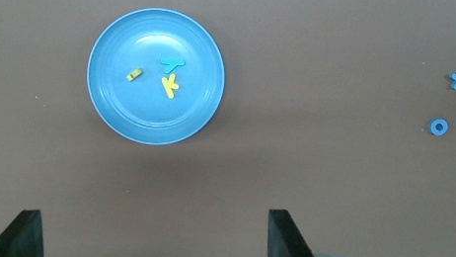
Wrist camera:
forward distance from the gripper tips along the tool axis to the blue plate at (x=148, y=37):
40.4cm
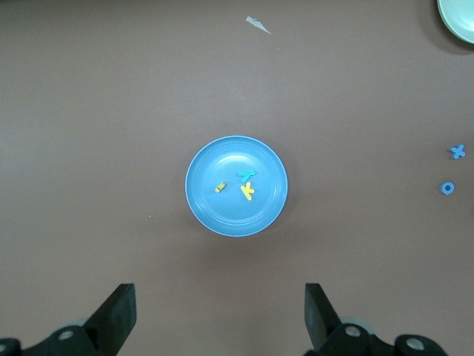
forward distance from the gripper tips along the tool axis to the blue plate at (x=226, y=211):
40.9cm
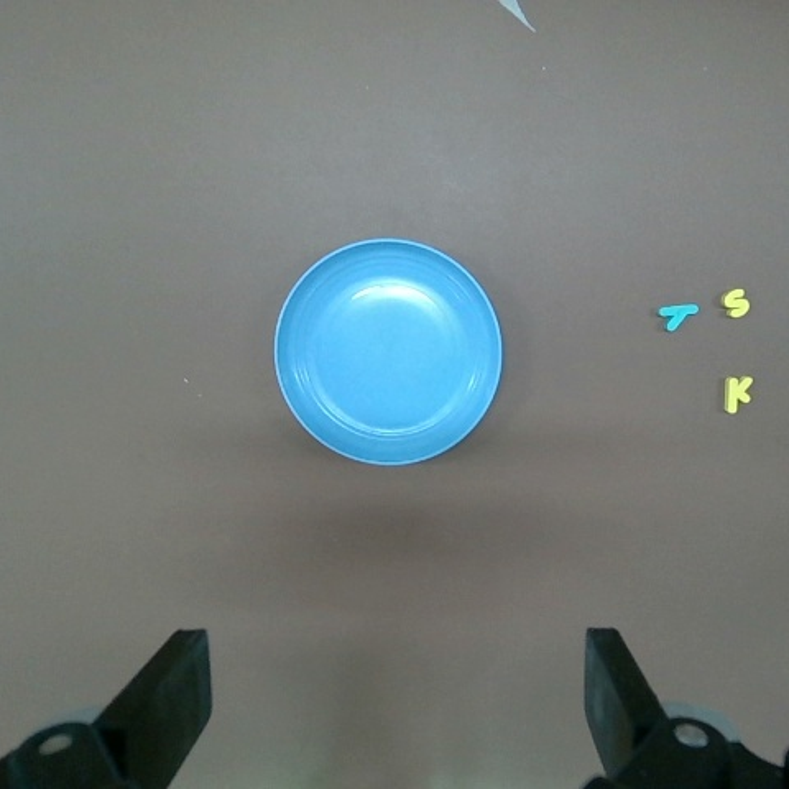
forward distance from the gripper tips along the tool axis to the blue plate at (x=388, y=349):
41.3cm
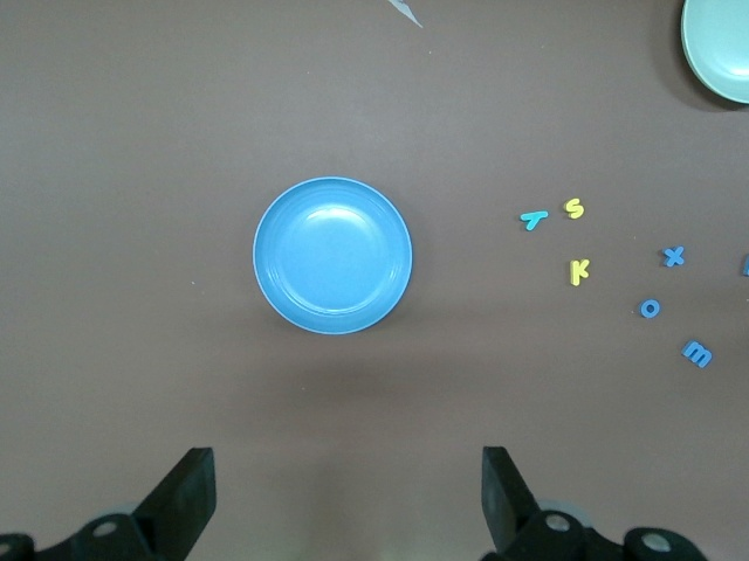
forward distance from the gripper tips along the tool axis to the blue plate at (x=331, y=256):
42.3cm
